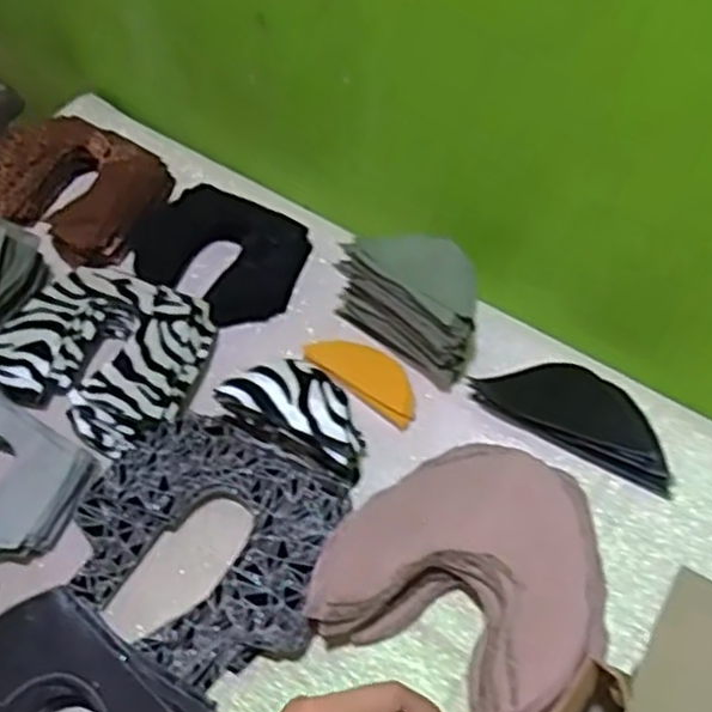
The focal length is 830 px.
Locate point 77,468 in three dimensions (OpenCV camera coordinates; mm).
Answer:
(-217, 88, 622)

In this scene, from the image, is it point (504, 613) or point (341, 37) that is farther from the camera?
point (341, 37)

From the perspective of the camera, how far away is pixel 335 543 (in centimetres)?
56.7

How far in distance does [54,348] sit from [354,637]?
344 millimetres

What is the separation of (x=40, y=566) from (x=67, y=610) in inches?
3.20

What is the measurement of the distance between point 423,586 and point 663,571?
0.17m

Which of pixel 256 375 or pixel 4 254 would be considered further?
pixel 4 254

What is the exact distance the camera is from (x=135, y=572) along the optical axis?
1.940 feet

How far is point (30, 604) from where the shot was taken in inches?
21.41

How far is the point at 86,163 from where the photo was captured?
2.775ft

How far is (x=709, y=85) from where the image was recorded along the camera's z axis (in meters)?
0.54

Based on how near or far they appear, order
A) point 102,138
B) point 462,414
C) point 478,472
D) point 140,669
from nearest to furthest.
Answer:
point 140,669
point 478,472
point 462,414
point 102,138

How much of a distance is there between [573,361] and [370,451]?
0.596 feet

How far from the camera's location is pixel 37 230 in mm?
811

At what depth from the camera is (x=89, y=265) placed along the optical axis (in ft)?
2.51

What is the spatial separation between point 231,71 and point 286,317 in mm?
229

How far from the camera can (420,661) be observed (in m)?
0.56

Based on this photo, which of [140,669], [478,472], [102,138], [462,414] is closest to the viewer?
[140,669]

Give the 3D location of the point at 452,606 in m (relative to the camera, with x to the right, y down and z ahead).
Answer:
(0.069, 0.179, 0.574)

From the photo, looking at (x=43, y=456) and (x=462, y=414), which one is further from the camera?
(x=462, y=414)

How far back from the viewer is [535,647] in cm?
51.6

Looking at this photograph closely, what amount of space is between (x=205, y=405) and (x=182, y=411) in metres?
0.04

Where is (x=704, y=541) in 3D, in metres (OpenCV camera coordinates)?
(0.254, 0.139, 0.614)
